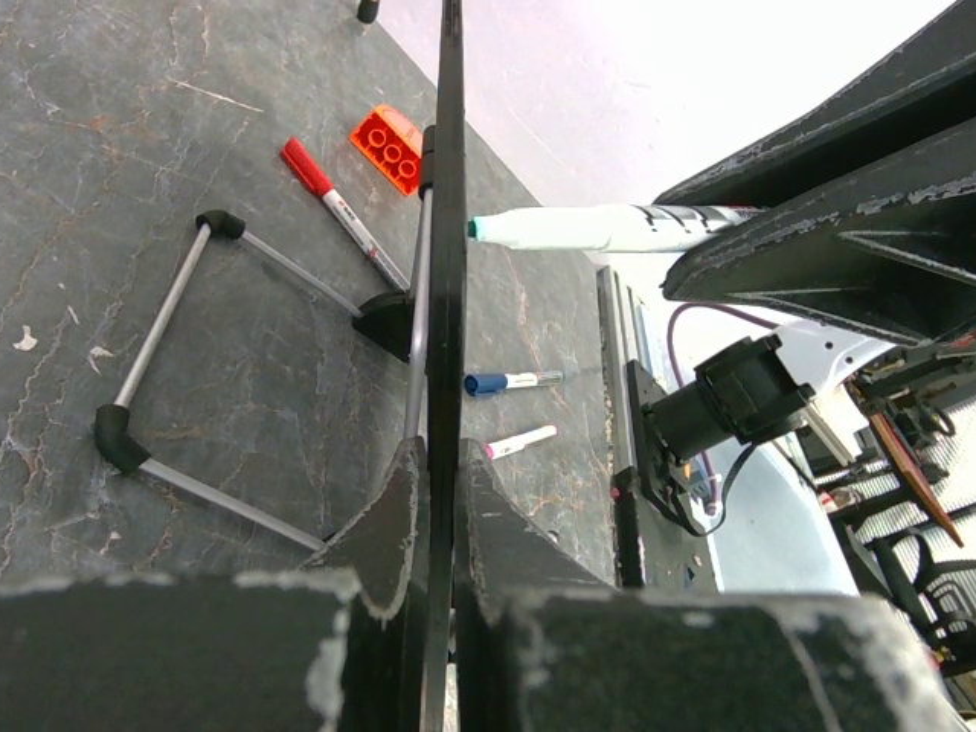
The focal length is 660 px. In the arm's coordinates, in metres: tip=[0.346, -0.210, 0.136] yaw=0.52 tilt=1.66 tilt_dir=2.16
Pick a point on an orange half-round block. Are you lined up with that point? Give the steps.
Orange half-round block: pixel (388, 136)
Spot straight below the gripper: (183, 634)
Gap right in the picture ≈ 0.037 m
Gap up in the picture ≈ 0.388 m
Picture right, in the arm's axes = (cos(yaw), sin(yaw)) = (cos(0.52), sin(0.52)) = (0.868, 0.497)
Picture up, in the arm's axes = (-sin(yaw), cos(yaw)) = (-0.497, 0.868)
Move = gap right × picture right + gap up × picture up = 0.037 × (0.868, 0.497) + 0.388 × (-0.497, 0.868) = (-0.161, 0.355) m
Target = tip + move = (0.346, -0.210) + (-0.161, 0.355) = (0.185, 0.145) m
Distance to move = √((-0.161)² + 0.355²) = 0.390 m
Lined up (within 0.02 m)? 0.390 ≥ 0.02, so no
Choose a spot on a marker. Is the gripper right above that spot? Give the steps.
Marker: pixel (298, 159)
Spot straight below the gripper: (183, 634)
Gap right in the picture ≈ -0.018 m (measured in the arm's xy plane; from this camera angle, the point appears right of the landing spot)
Gap up in the picture ≈ 0.296 m
Picture right, in the arm's axes = (cos(yaw), sin(yaw)) = (cos(0.52), sin(0.52)) = (0.868, 0.497)
Picture up, in the arm's axes = (-sin(yaw), cos(yaw)) = (-0.497, 0.868)
Move = gap right × picture right + gap up × picture up = -0.018 × (0.868, 0.497) + 0.296 × (-0.497, 0.868) = (-0.163, 0.248) m
Target = tip + move = (0.346, -0.210) + (-0.163, 0.248) = (0.183, 0.038) m
Distance to move = √((-0.163)² + 0.248²) = 0.297 m
Lined up (within 0.02 m)? 0.297 ≥ 0.02, so no
